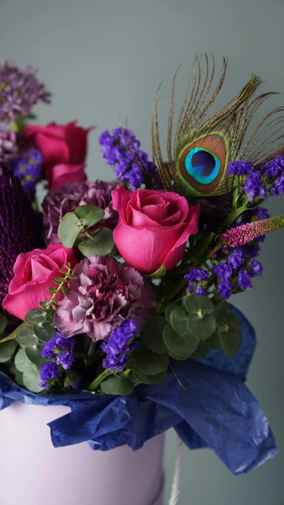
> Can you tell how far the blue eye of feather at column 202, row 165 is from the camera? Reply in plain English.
From the viewpoint of this photo, the blue eye of feather at column 202, row 165 is 48.7 cm away.
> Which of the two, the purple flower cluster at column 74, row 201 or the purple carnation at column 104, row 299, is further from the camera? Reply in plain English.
From the camera's viewpoint, the farther of the purple flower cluster at column 74, row 201 and the purple carnation at column 104, row 299 is the purple flower cluster.
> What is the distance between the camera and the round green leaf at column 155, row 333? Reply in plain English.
The photo places the round green leaf at column 155, row 333 at a depth of 46.7 cm.
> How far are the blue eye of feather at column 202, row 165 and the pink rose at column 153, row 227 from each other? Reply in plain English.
The pink rose at column 153, row 227 lies at a distance from the blue eye of feather at column 202, row 165 of about 7.4 cm.
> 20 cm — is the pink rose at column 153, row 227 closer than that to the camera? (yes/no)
no
